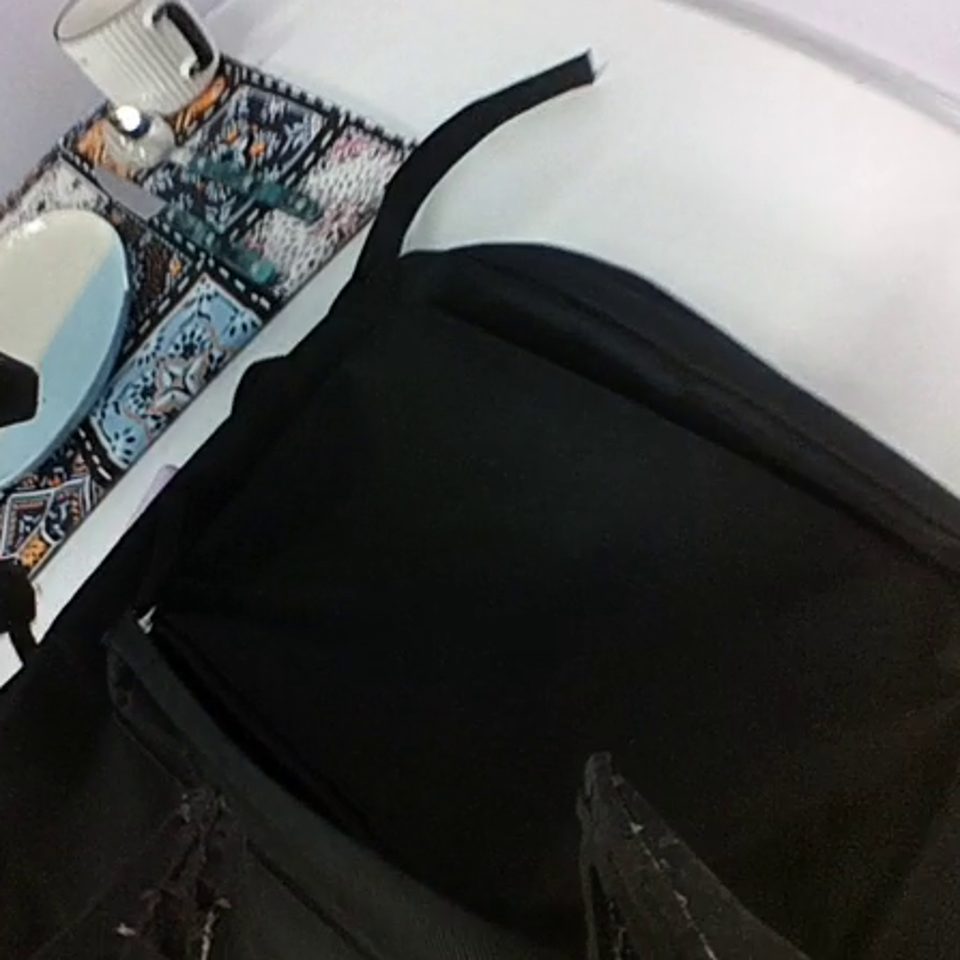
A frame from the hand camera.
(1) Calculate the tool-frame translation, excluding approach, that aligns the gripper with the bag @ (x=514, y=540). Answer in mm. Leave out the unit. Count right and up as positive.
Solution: 31, -67
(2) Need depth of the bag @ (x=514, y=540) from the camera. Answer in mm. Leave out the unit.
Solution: 292
